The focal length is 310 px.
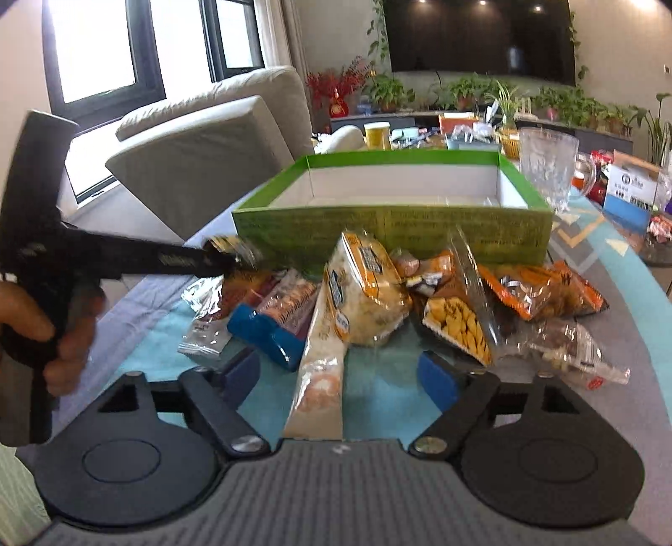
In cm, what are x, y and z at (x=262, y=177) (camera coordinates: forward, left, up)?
(70.5, 18.3, 24.3)

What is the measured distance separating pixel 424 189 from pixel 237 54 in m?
2.21

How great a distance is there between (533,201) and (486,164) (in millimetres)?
157

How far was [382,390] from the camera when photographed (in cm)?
17.6

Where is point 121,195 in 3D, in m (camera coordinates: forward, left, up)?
(1.041, 0.913, 0.348)

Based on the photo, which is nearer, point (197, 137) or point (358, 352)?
point (358, 352)

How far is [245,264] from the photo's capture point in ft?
0.80

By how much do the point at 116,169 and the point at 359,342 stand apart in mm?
917

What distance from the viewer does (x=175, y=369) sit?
0.20 m

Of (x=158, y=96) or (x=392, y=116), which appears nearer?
(x=158, y=96)

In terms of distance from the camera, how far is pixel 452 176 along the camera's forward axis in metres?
0.39

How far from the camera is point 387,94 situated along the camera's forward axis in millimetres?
2115

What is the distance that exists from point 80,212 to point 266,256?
1078 millimetres

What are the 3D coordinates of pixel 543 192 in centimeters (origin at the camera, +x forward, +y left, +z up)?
(33.0, -26.5, 11.1)

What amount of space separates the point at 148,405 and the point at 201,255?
0.15 m

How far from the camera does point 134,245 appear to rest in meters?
0.14

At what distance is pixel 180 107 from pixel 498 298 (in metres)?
0.81

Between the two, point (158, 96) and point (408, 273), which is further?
point (158, 96)

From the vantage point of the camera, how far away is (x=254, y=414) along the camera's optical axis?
17.1 centimetres

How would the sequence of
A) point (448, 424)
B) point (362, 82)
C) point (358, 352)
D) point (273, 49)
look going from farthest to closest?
point (362, 82)
point (273, 49)
point (358, 352)
point (448, 424)

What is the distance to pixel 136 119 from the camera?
0.66 metres

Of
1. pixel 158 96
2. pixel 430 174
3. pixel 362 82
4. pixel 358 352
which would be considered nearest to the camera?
pixel 358 352

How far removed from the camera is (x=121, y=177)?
29.10 inches
